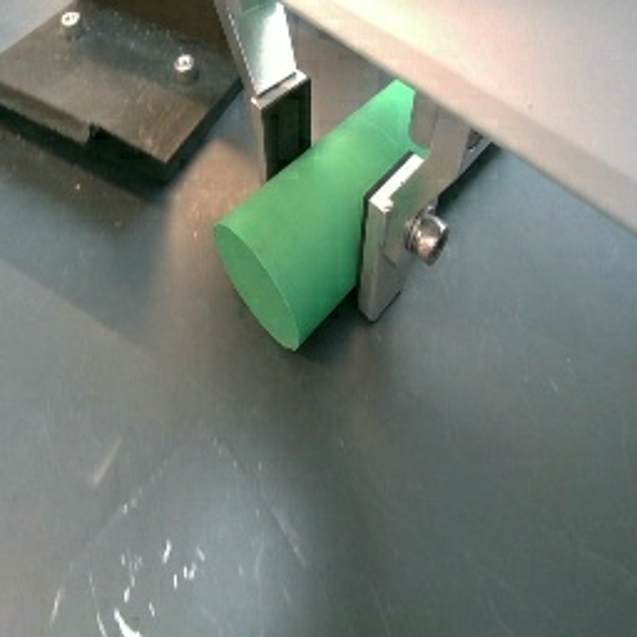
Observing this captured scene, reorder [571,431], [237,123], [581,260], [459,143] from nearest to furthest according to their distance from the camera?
[459,143], [571,431], [581,260], [237,123]

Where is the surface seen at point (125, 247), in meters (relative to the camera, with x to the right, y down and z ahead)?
(-0.074, -0.021, 0.153)

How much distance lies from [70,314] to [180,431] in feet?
0.187

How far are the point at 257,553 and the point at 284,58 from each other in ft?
0.396

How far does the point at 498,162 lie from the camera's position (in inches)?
6.98

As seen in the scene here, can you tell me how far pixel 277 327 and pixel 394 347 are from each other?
0.133ft

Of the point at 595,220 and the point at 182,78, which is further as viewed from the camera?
the point at 182,78

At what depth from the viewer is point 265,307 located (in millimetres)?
132

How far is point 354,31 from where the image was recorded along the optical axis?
7.9 cm

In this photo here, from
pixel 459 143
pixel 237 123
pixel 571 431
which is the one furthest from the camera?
pixel 237 123

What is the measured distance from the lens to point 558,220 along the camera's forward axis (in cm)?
16.1

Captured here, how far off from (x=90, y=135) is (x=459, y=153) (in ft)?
0.380

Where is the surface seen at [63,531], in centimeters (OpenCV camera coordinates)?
(-6.9, 4.5, 10.8)

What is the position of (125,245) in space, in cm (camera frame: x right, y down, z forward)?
(-7.4, -2.2, 15.4)

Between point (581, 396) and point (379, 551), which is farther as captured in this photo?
point (581, 396)

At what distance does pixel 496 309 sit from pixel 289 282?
77 mm

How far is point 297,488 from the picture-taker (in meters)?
0.113

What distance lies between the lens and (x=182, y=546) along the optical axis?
0.106 m

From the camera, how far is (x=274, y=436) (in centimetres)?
12.0

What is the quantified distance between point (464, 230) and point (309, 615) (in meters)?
0.121

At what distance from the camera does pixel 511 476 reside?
11.5 centimetres

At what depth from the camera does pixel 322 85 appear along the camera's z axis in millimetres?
203

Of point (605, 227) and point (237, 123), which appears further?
point (237, 123)
